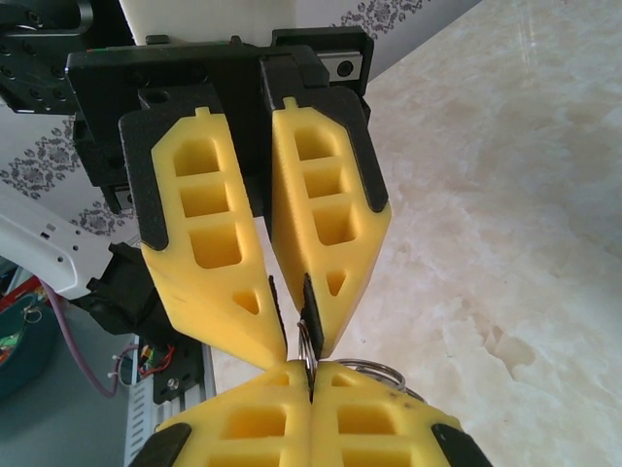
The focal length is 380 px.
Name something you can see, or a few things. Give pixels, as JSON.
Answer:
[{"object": "thin wire ring", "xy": [374, 368]}]

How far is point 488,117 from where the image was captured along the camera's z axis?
47.4 cm

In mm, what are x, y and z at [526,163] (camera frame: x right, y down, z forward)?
(228, -78, 403)

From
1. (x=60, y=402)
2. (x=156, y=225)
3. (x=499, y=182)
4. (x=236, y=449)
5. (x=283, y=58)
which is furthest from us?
(x=60, y=402)

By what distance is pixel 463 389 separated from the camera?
30.2 centimetres

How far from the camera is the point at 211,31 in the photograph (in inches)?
4.75

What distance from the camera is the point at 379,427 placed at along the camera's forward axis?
72mm

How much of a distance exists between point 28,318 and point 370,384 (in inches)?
29.22

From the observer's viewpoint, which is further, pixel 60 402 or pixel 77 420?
pixel 60 402

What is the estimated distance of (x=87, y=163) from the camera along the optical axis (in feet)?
0.405

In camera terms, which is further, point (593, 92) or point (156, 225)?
point (593, 92)

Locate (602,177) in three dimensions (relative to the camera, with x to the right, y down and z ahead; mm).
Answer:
(270, -56, 351)

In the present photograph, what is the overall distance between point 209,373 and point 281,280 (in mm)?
138

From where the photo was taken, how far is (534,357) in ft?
0.954

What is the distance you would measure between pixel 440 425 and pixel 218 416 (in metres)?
0.038

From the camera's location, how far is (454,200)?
422 millimetres

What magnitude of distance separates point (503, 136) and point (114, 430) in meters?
0.590

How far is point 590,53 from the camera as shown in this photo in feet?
1.488
